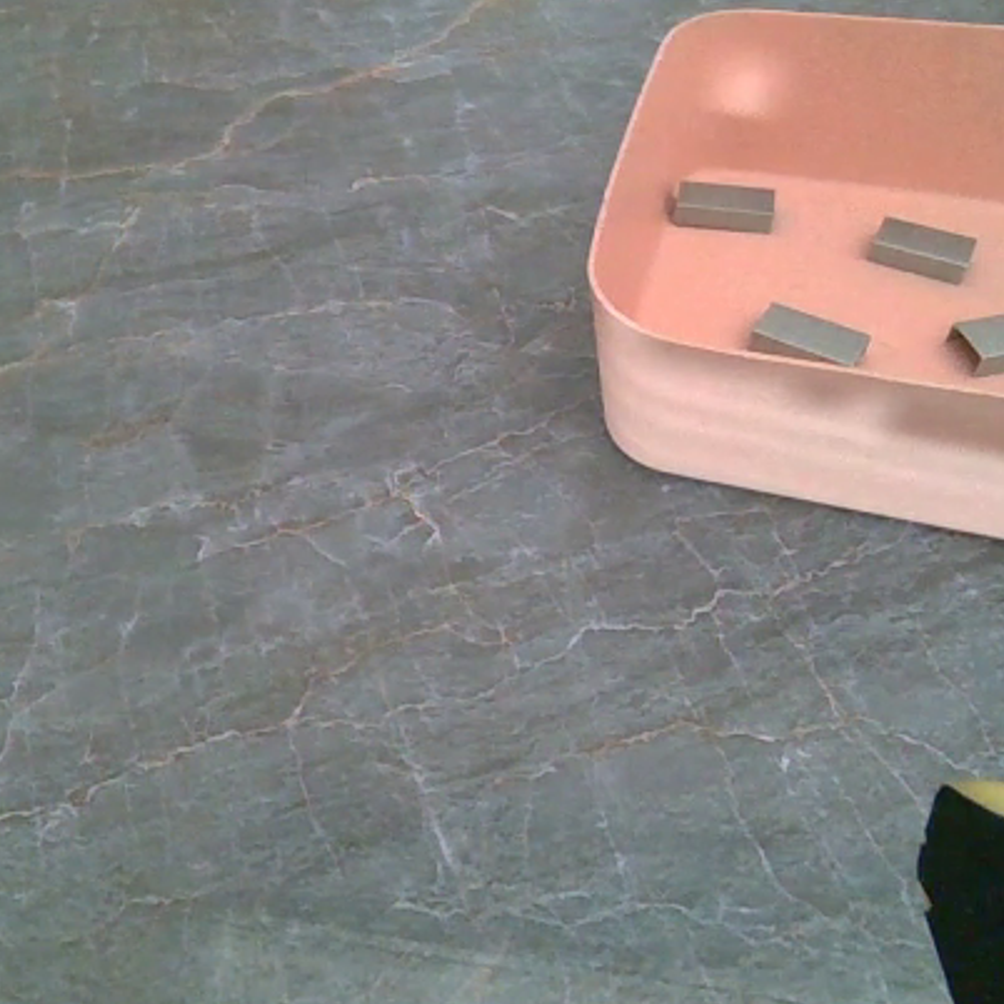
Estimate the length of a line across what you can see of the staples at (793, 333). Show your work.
True size ≈ 2.5 cm
Edge pixels: (755, 324), (864, 352)
Size in pixels = √((864 − 755)² + (352 − 324)²) = 113 px
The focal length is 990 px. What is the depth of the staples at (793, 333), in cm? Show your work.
Distance from the camera = focal length × true size ÷ size in pixels = 990 × 2.5 ÷ 113 = 21.9 cm
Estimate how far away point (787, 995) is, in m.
0.145
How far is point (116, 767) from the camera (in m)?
0.176
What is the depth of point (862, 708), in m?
0.173
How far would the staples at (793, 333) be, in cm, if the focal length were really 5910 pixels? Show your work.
Distance from the camera = focal length × true size ÷ size in pixels = 5910 × 2.5 ÷ 113 = 130.8 cm
